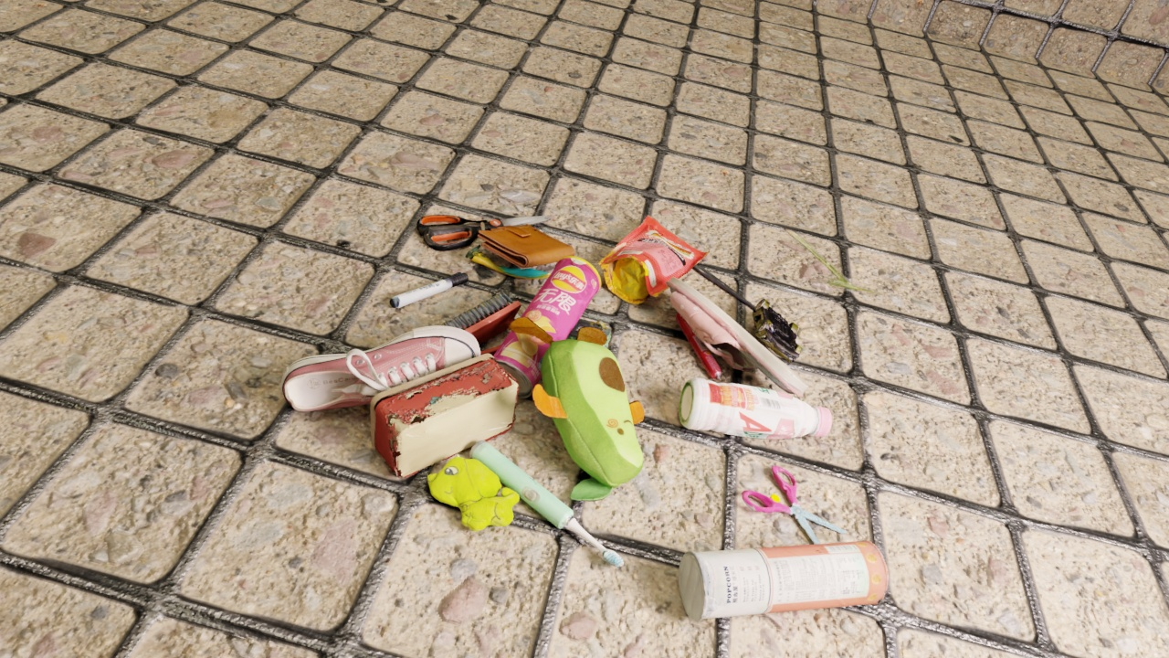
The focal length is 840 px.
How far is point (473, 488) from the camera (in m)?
0.93
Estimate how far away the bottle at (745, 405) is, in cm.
110.1
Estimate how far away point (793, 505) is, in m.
1.01
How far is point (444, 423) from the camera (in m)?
0.94
